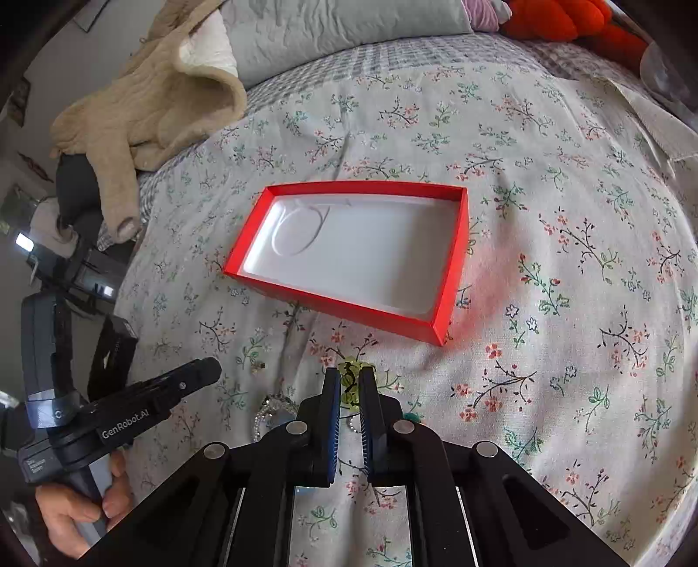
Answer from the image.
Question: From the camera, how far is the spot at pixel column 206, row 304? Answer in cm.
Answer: 28.1

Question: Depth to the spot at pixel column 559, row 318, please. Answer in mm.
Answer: 148

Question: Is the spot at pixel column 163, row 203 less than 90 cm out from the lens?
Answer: Yes.

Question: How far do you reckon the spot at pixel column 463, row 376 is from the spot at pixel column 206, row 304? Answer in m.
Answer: 0.273

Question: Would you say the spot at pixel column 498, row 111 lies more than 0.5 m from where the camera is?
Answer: No.

